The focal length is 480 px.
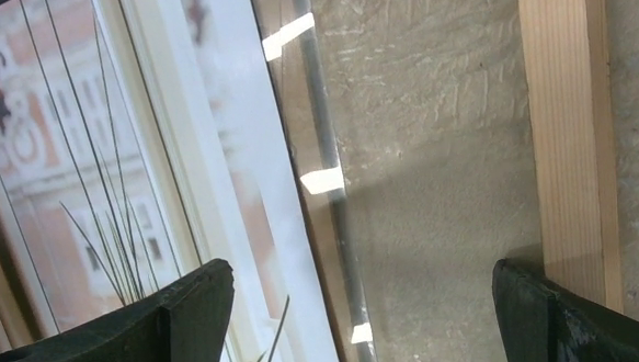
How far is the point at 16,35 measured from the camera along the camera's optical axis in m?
0.220

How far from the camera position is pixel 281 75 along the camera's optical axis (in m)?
0.168

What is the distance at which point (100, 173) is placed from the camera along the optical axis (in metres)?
0.215

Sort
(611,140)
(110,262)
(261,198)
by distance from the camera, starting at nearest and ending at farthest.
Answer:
1. (611,140)
2. (261,198)
3. (110,262)

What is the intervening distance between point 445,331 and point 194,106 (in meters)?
0.122

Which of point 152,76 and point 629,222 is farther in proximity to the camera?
point 152,76

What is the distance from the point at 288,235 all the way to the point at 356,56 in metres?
0.067

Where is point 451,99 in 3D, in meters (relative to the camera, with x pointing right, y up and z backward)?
(0.040, 0.024, -0.142)

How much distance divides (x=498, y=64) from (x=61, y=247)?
214 millimetres

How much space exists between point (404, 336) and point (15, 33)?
0.673ft

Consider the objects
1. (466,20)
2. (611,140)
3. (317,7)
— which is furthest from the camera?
(317,7)

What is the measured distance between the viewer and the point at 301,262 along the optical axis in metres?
0.176

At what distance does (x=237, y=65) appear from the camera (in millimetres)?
172

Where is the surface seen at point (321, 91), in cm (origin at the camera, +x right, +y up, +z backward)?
(0.1, 2.9, -16.2)

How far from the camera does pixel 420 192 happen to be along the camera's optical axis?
0.501 feet

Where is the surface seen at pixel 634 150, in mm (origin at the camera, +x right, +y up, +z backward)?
(85, 8, -121)

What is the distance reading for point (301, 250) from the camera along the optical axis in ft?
0.576

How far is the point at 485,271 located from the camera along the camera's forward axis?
0.484 feet

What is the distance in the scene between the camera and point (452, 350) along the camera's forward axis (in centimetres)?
15.9

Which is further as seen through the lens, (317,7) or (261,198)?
(261,198)

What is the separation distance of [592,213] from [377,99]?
0.241 feet

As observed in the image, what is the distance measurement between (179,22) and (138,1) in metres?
0.019

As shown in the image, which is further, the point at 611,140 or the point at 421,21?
the point at 421,21
